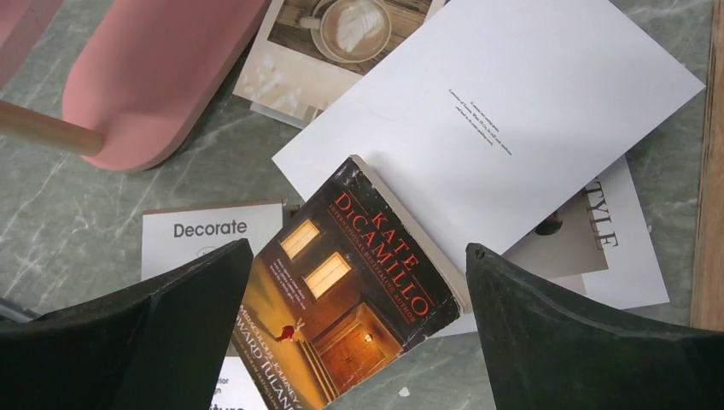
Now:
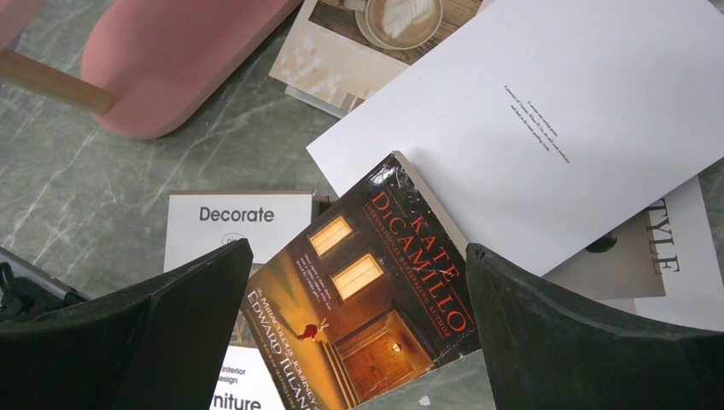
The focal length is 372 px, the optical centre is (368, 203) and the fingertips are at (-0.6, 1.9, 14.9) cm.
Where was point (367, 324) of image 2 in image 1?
[339, 319]
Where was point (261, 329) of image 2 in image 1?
[241, 336]
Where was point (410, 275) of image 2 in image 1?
[375, 268]
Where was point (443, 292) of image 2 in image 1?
[406, 280]
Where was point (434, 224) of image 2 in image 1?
[392, 218]
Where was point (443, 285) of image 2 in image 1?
[405, 274]
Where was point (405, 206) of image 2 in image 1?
[366, 204]
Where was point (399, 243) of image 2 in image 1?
[363, 239]
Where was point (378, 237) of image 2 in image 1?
[343, 235]
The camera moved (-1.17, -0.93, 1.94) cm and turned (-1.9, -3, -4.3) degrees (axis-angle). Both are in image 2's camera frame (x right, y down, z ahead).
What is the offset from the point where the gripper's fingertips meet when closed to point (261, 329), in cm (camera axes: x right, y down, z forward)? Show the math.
In image 1: (241, 336)
Lens distortion: small
With the camera's turn undone = (241, 336) rotated by (1.9, 3, 4.3) degrees = (255, 311)
Shift in y = 311 - 329 = -18 px
Pixels from centre = 311 - 203 = 108 px
Depth = (focal length * move down - pixels from centre * move ahead) / shift = (372 * (-0.93) - 108 * 1.94) / (-18) = (-345.96 - 209.52) / (-18) = -555.48 / (-18) = 30.9 cm
Right of the camera = (x - centre x) * depth / focal length = (261 - 368) * 30.9 / 372 = -8.9 cm
Down from the camera = (y - centre y) * depth / focal length = (329 - 203) * 30.9 / 372 = 10.5 cm
From the fingertips = (right, down, depth) - fingertips = (-8.9, 10.5, 30.9) - (-0.6, 1.9, 14.9) = (-8.3, 8.6, 16.0) cm
Would the fingertips close on that exact spot? no
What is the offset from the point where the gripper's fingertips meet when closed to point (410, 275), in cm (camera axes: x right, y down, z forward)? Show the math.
In image 1: (375, 268)
Lens distortion: small
With the camera's turn undone = (375, 268) rotated by (1.9, 3, 4.3) degrees = (390, 257)
Shift in x = 390 - 410 = -20 px
Pixels from centre = 390 - 368 = 22 px
Depth = (focal length * move right - pixels from centre * move ahead) / shift = (372 * (-1.17) - 22 * 1.94) / (-20) = (-435.24 - 42.68) / (-20) = -477.92 / (-20) = 23.9 cm
Right of the camera = (x - centre x) * depth / focal length = (410 - 368) * 23.9 / 372 = 2.7 cm
Down from the camera = (y - centre y) * depth / focal length = (275 - 203) * 23.9 / 372 = 4.6 cm
From the fingertips = (right, down, depth) - fingertips = (2.7, 4.6, 23.9) - (-0.6, 1.9, 14.9) = (3.3, 2.7, 9.0) cm
Would the fingertips close on that exact spot? no
